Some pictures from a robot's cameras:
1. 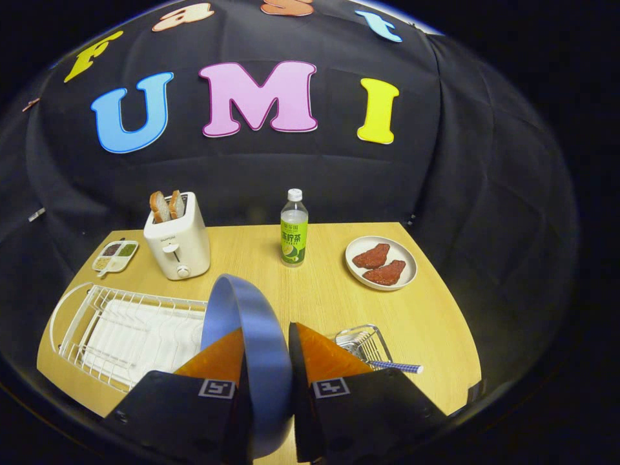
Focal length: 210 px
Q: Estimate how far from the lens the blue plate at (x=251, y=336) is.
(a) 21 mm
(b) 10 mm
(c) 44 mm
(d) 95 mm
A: d
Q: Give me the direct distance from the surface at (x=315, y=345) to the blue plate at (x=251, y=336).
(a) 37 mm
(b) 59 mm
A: a
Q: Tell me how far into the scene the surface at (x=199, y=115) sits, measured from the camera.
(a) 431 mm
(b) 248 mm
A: a
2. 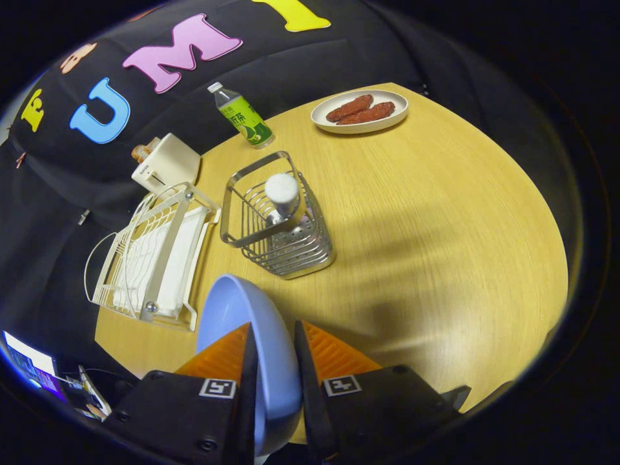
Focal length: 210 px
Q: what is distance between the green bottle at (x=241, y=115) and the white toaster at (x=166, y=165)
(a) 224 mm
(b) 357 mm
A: a
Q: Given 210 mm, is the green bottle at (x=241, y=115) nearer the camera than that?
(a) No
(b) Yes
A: a
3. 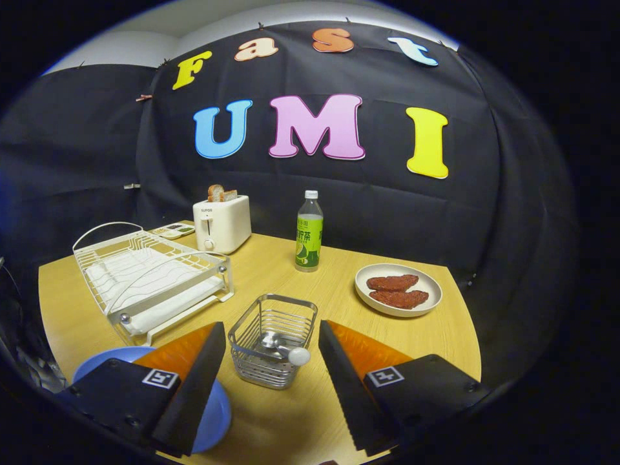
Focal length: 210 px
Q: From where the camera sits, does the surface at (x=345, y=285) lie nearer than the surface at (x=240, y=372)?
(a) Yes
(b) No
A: b
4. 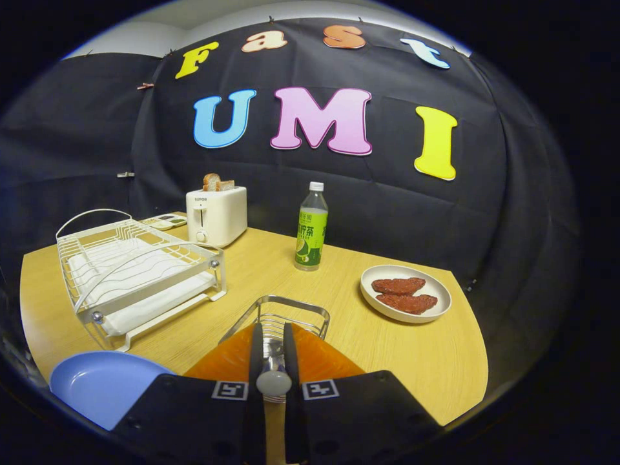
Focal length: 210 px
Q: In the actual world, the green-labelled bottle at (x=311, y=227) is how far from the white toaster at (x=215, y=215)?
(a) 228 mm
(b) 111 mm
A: a
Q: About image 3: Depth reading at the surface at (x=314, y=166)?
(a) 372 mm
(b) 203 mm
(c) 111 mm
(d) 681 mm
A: d
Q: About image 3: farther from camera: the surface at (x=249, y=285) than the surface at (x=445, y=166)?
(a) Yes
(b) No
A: b
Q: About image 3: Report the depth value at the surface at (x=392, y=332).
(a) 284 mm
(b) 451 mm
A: a
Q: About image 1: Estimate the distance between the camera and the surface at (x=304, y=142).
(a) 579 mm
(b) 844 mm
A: a
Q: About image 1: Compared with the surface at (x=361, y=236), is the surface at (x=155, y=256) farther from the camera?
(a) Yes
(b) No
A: b
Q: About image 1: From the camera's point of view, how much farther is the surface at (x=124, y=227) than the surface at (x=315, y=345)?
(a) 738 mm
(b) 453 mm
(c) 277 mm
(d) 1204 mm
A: b
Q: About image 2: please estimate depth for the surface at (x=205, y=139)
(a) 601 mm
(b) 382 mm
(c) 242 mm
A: a
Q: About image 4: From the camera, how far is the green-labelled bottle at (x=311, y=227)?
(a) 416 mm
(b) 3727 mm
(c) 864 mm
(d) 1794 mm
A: a
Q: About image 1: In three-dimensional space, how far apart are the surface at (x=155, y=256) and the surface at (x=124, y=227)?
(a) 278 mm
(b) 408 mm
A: b
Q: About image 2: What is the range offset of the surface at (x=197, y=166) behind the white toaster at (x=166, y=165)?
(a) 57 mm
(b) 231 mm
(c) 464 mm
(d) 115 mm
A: d
